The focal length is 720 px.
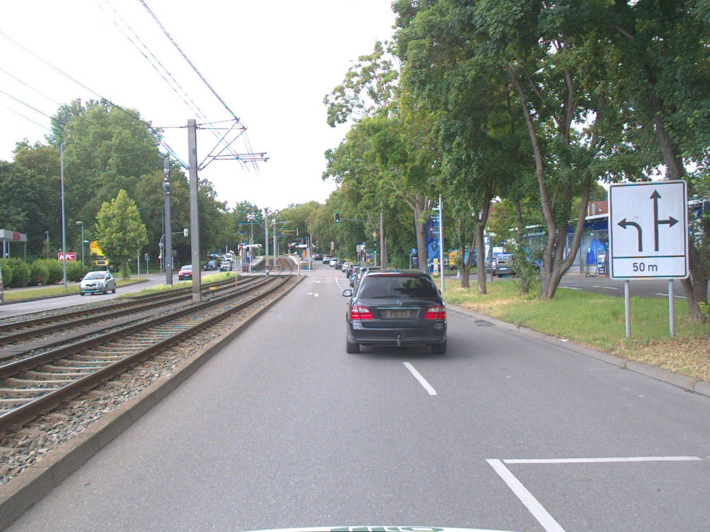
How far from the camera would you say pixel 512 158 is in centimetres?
2339

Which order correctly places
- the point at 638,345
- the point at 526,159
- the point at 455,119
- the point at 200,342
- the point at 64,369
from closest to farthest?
the point at 64,369 < the point at 638,345 < the point at 200,342 < the point at 455,119 < the point at 526,159

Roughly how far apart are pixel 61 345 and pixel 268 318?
7901mm

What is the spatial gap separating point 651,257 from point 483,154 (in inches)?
415

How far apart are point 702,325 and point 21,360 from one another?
11.3m

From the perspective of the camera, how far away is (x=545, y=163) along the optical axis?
24.7 m

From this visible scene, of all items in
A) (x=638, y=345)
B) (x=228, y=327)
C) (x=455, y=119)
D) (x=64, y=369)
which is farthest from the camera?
(x=455, y=119)

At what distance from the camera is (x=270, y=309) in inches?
991

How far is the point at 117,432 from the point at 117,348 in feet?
26.1

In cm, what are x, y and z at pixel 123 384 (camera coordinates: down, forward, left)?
(140, 889, 288)

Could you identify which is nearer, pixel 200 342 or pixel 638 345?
pixel 638 345

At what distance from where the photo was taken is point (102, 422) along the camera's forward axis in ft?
21.2

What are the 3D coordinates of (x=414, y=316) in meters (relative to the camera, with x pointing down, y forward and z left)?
(0.78, 11.64, -0.97)

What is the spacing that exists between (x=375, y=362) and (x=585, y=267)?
47.0 m

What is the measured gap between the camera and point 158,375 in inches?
366

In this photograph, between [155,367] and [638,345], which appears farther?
[638,345]

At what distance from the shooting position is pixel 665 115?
12.7 metres

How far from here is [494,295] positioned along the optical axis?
87.4ft

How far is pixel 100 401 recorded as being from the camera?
7.82 metres

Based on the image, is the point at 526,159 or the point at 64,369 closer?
the point at 64,369

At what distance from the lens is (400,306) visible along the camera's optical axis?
1167 cm

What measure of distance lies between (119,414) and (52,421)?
25.9 inches

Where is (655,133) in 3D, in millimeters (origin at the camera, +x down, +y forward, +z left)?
(-2436, 13869, -5801)
